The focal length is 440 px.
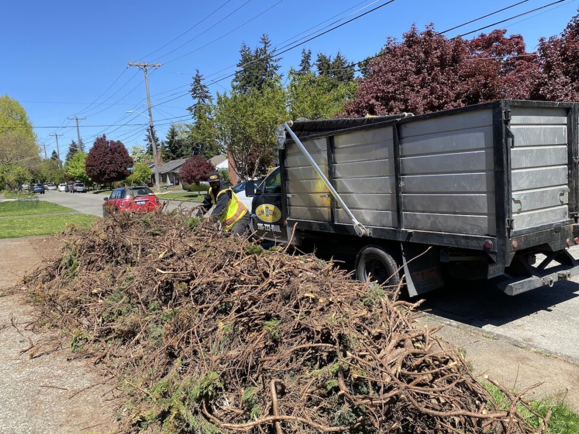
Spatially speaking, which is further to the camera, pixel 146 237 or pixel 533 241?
pixel 146 237

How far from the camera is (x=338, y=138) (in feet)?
20.6

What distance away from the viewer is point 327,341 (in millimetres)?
3194

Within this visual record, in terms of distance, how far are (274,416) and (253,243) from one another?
7.22ft

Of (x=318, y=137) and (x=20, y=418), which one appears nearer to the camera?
(x=20, y=418)

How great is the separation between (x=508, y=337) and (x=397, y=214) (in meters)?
1.84

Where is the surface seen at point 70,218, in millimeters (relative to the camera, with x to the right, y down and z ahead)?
(-10982, 58, 22173)

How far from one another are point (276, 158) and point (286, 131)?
770 inches

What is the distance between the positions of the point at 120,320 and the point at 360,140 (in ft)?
12.2

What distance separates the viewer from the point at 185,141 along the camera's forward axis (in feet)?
260

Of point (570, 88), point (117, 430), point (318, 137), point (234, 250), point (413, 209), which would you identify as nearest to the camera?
point (117, 430)

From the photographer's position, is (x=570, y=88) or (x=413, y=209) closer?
(x=413, y=209)

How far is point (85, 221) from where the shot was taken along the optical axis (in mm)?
19768

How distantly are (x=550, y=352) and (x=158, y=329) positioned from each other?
12.7 ft

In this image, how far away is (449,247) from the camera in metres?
5.20

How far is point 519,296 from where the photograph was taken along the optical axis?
251 inches

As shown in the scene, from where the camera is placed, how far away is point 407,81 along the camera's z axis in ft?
41.4

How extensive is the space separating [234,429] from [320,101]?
69.8 feet

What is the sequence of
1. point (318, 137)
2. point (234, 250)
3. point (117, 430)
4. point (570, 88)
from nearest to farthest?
point (117, 430) < point (234, 250) < point (318, 137) < point (570, 88)

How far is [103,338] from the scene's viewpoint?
4975 mm

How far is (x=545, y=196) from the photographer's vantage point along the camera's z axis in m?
4.90

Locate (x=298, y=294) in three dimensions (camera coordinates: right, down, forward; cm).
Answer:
(7, 63, 356)

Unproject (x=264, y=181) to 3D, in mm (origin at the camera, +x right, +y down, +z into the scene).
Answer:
(-479, -694, 8645)
